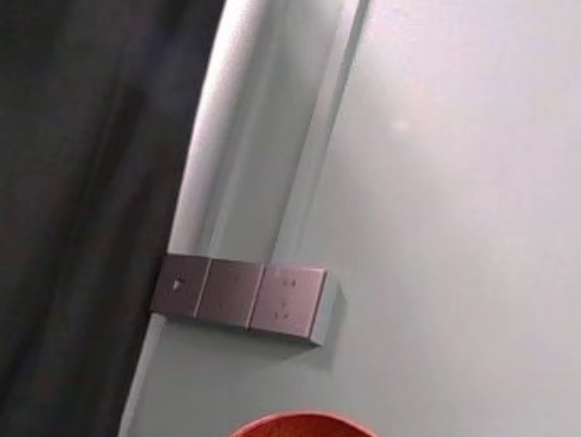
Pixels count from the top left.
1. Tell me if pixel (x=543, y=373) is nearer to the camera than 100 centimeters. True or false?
True
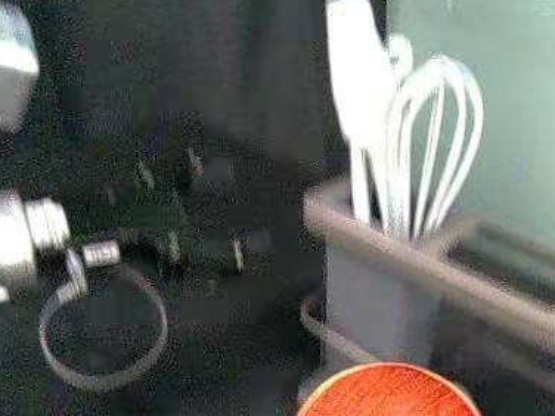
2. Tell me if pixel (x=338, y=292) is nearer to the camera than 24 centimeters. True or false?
False
